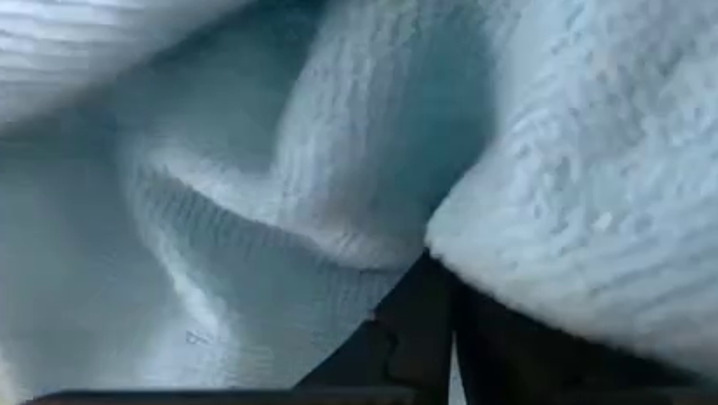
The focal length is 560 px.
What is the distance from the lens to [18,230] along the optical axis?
114 mm

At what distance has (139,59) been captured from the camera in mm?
87

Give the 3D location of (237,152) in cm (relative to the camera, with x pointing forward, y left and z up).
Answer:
(10.1, 2.1, 0.9)

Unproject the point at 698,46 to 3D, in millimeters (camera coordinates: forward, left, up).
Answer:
(66, -42, 19)

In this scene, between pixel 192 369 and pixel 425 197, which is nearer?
pixel 425 197

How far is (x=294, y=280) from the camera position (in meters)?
0.114

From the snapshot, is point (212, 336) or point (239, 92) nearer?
point (239, 92)

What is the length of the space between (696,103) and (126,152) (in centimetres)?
9.7

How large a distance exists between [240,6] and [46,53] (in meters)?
0.028

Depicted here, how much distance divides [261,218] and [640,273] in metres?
0.065

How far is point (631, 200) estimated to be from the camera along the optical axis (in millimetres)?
67

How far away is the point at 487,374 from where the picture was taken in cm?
7.8

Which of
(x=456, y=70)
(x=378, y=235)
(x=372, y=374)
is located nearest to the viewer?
(x=372, y=374)

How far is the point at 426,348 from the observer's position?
0.068 m

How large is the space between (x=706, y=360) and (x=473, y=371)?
0.033 m

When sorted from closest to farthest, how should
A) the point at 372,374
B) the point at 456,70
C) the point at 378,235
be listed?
1. the point at 372,374
2. the point at 456,70
3. the point at 378,235

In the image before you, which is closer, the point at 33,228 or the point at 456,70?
the point at 456,70

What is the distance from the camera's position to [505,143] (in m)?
0.079

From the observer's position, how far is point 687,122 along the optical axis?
0.066 meters

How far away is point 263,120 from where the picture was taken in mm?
98

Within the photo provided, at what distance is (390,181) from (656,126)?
0.140 feet

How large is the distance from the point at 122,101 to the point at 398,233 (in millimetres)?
55

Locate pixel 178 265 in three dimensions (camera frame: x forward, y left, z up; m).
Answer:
(0.116, 0.036, -0.012)
